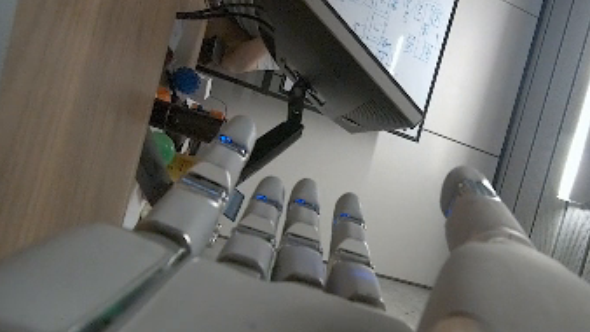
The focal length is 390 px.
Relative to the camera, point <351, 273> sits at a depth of 129 millimeters.
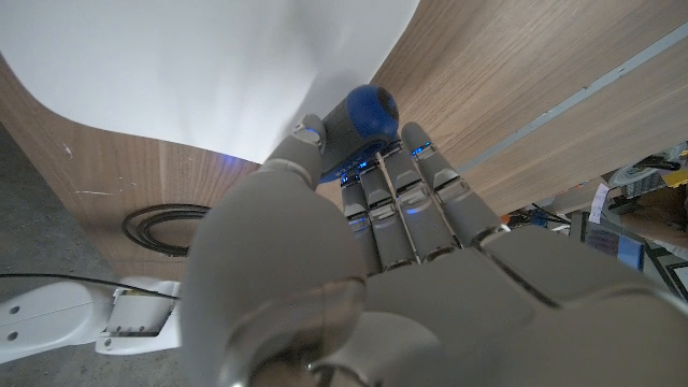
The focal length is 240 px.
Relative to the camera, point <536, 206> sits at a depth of 885 millimeters.
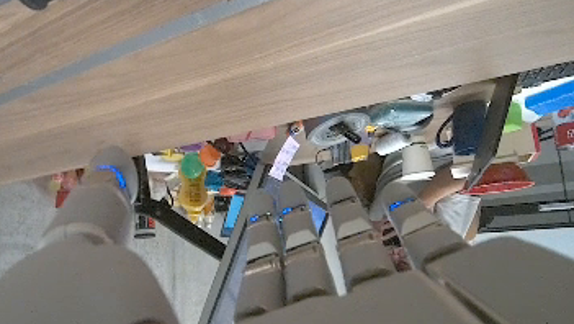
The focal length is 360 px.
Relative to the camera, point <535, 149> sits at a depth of 1020 millimeters.
